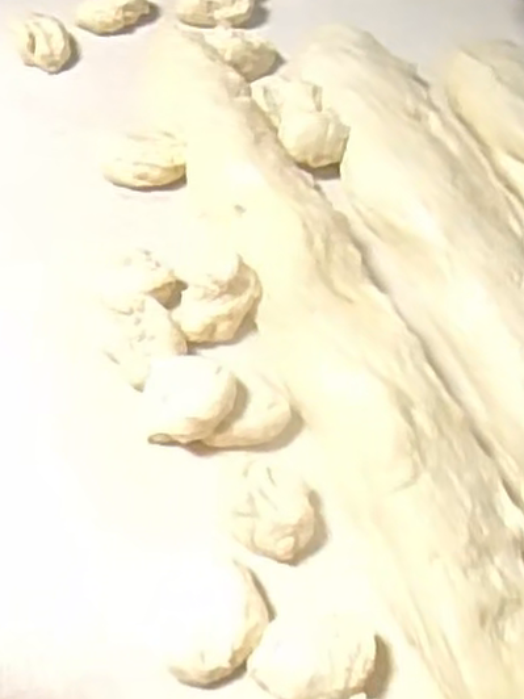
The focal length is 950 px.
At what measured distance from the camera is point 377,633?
553mm

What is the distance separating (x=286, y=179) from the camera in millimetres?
693

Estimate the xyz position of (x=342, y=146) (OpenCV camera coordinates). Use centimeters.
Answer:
(6.3, -15.9, 74.0)

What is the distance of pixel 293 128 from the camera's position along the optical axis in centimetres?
74.1

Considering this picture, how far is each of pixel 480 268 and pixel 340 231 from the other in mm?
99

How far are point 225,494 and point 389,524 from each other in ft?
0.32

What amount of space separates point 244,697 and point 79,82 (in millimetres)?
536

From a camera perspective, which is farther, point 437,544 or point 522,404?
point 522,404

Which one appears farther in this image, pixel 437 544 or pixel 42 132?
pixel 42 132

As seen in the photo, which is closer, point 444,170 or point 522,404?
point 522,404

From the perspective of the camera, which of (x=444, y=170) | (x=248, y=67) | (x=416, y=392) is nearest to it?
(x=416, y=392)

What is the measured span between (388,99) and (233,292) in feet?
0.77

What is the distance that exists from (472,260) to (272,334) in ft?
0.48

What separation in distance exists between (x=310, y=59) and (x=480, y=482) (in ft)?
1.33

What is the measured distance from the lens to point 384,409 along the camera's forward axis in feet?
1.94

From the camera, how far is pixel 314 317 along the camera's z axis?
63.9 cm

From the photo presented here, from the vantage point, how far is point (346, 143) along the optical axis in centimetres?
74.2

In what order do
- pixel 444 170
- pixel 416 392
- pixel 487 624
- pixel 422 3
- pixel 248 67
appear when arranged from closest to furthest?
1. pixel 487 624
2. pixel 416 392
3. pixel 444 170
4. pixel 248 67
5. pixel 422 3

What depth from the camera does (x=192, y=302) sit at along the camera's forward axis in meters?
0.66

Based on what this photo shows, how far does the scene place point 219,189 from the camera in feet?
2.31

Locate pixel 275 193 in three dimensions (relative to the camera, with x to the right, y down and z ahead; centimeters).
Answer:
(0.9, -11.2, 67.5)

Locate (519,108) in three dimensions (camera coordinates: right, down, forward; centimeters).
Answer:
(20.0, -18.8, 74.1)

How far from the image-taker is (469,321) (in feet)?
2.18
